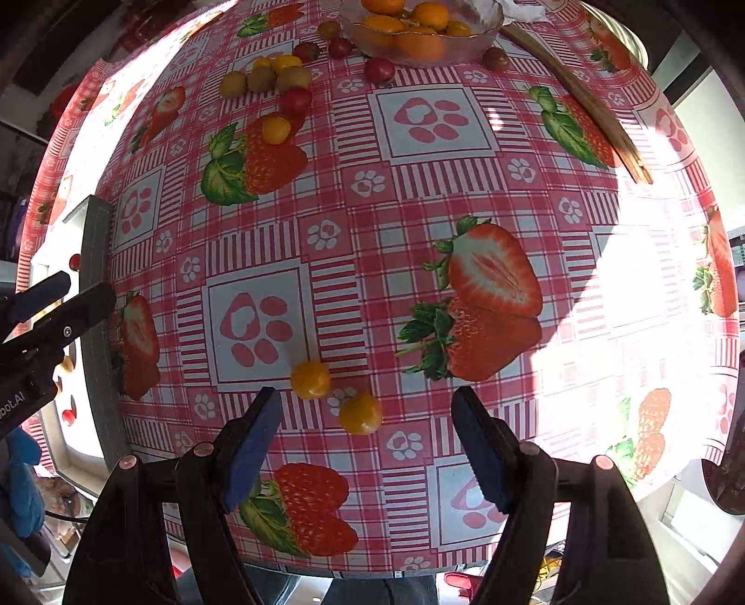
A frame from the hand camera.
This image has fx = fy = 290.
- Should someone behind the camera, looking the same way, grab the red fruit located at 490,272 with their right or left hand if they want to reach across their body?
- left
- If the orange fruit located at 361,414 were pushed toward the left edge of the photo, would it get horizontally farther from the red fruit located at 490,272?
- yes
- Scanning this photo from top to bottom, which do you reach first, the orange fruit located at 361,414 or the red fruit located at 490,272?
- the red fruit
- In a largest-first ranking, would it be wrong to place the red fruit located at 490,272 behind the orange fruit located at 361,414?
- yes
